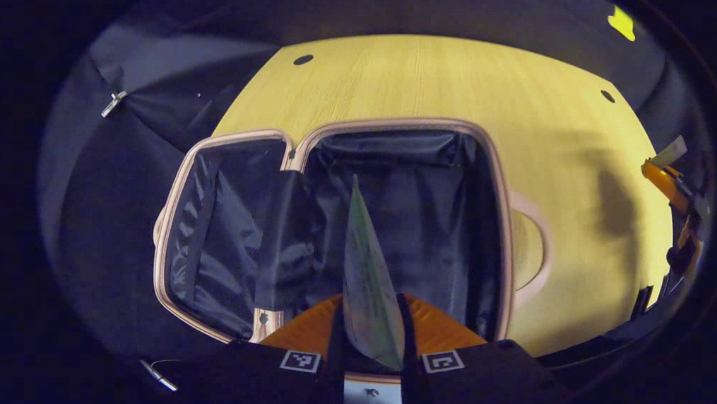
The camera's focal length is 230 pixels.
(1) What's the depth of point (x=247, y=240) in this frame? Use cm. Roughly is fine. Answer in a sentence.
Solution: In this image, the depth of point (x=247, y=240) is roughly 25 centimeters.
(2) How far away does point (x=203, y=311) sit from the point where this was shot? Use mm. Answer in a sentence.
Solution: The camera is separated from point (x=203, y=311) by 218 millimeters.
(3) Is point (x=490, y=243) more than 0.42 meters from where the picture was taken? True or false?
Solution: False
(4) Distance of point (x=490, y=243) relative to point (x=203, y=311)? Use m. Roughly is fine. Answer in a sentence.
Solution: As the crow flies, point (x=203, y=311) to point (x=490, y=243) is 0.36 meters.
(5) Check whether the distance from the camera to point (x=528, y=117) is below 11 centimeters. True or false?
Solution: False
